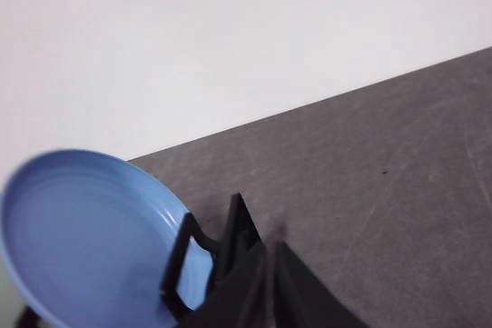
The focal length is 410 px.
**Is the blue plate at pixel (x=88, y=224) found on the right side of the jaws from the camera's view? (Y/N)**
N.

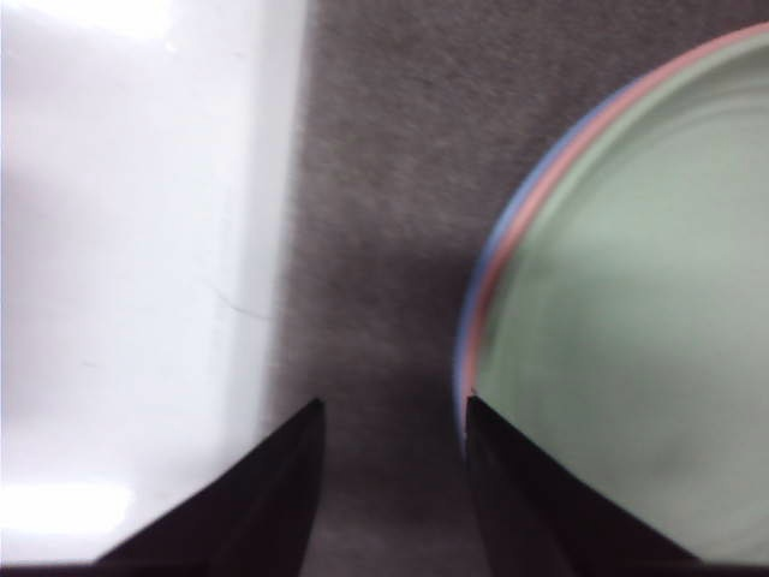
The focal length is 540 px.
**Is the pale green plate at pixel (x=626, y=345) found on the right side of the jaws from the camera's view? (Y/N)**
Y.

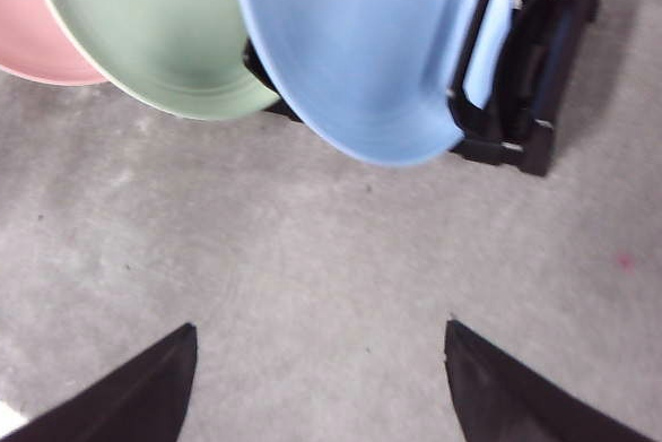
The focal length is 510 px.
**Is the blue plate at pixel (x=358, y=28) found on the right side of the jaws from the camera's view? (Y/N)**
Y.

